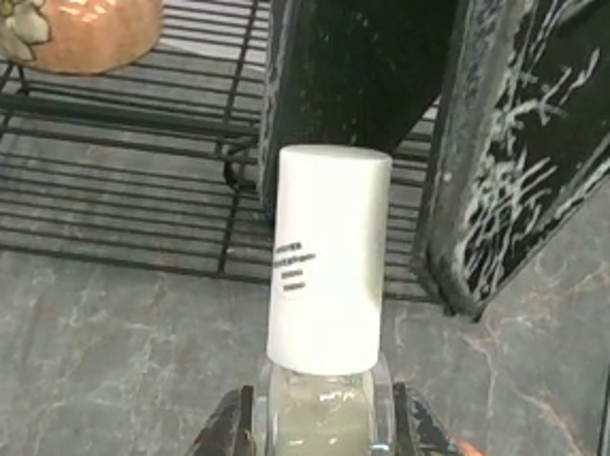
After turning this image 90 degrees to the right, is the rack seen at <122, 167> in the top or bottom half?
Answer: Top
Would the rack seen at <122, 167> sit on the right once the photo is rotated through 180 degrees?
Answer: Yes
